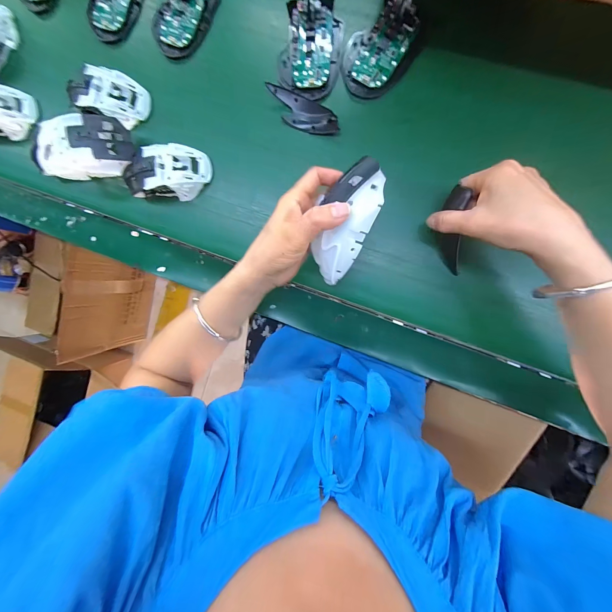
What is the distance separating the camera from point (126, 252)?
38.4cm

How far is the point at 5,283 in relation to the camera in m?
0.955

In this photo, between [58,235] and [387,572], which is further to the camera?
[58,235]

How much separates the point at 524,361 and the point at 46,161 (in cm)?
64.8

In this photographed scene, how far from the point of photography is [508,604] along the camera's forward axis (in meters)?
0.169

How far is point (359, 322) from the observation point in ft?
1.142

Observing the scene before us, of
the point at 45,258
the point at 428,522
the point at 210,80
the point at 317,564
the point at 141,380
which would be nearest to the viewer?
the point at 317,564

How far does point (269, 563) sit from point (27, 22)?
0.702 metres

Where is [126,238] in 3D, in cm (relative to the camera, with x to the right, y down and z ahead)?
(-25.1, -9.6, 38.1)

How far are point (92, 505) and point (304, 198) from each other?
0.264 m

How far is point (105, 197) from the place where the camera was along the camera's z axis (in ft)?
1.256

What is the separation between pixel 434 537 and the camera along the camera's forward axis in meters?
0.193

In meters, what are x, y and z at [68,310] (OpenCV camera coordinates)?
(-0.719, 0.011, 0.829)

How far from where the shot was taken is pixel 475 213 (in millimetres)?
247

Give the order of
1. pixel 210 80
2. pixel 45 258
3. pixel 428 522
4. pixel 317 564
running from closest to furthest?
pixel 317 564 < pixel 428 522 < pixel 210 80 < pixel 45 258

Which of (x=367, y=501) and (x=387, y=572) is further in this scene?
(x=367, y=501)

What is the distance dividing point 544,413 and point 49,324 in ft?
4.788

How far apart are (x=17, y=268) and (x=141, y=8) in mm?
1162

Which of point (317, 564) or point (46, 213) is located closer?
point (317, 564)

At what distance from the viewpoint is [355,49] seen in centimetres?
32.1

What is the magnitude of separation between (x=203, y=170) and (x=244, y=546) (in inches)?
15.00

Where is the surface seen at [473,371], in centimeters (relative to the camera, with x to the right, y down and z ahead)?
(20.5, 8.0, 34.2)

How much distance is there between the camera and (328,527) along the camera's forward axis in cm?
18.1
